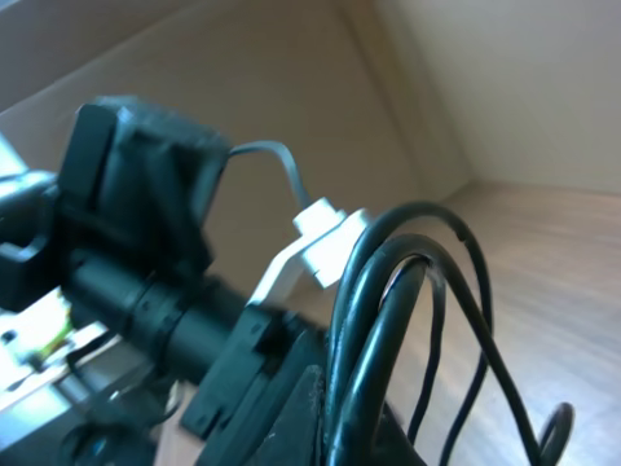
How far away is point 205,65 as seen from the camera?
2.719ft

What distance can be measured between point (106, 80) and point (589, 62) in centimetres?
80.7

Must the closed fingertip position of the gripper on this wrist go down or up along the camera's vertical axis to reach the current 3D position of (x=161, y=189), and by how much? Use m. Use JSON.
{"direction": "up", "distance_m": 0.056}

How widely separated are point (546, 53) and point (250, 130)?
1.776ft

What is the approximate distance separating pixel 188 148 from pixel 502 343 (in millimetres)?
415

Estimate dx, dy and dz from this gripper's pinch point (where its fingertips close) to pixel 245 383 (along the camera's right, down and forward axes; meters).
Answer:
(-0.034, 0.029, 0.085)

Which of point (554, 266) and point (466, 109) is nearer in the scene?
point (554, 266)

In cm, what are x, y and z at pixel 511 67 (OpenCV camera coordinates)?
(31.9, -26.2, 63.9)

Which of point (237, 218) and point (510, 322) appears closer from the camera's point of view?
point (510, 322)

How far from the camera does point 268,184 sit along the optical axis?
87.7 centimetres

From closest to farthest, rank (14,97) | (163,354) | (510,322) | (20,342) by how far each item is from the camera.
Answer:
1. (163,354)
2. (510,322)
3. (14,97)
4. (20,342)

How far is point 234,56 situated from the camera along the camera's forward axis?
2.727 feet

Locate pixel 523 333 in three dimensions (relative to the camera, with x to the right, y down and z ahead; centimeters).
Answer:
(24.3, 11.4, 46.0)

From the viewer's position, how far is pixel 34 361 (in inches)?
81.23

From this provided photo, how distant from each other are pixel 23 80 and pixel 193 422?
0.869 metres

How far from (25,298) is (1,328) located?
8.032ft

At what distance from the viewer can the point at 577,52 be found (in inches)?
20.33

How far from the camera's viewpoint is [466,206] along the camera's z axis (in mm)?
846

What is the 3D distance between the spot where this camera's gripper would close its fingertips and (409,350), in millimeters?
484

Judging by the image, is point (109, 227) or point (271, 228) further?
point (271, 228)

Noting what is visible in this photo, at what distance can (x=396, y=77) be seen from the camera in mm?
873

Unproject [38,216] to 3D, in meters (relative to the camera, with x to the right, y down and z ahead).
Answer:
(-0.144, -0.009, 0.231)

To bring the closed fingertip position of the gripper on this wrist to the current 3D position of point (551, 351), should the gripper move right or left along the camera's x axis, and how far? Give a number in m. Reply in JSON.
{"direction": "right", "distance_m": 0.243}

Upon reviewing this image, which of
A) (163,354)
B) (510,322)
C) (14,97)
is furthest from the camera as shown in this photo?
(14,97)

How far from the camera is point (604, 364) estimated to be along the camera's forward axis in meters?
0.369

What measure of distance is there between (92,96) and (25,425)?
2.239 meters

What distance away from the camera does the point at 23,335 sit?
209.8cm
